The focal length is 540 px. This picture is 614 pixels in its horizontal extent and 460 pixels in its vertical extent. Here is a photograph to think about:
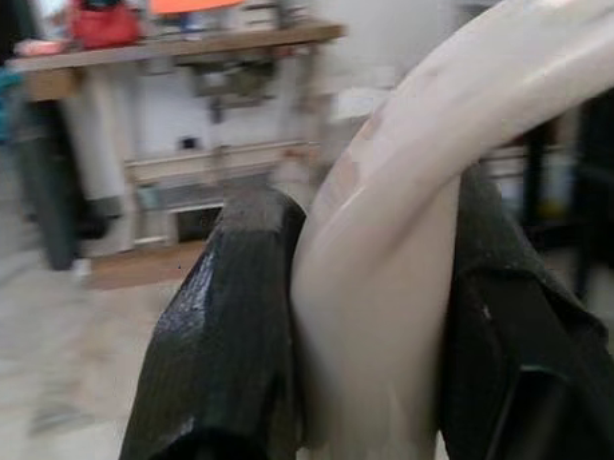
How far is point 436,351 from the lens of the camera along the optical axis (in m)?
0.07

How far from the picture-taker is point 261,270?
67 millimetres

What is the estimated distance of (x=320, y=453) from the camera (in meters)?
0.08

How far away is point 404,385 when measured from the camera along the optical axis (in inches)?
2.74

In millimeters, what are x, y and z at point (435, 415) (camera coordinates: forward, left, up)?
(74, -17, -24)

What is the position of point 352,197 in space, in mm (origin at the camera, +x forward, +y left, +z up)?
(59, -5, 4)

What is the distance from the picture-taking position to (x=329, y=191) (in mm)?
63

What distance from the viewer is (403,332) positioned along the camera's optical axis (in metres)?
0.07

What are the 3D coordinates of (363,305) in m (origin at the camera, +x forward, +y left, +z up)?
(0.063, -0.006, -0.009)

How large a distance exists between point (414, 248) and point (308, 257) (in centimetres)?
1.2

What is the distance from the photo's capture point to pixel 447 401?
71mm

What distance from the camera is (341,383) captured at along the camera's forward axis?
0.227ft

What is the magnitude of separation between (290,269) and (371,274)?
0.47 inches

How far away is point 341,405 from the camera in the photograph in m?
0.07

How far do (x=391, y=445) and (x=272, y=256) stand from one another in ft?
0.10
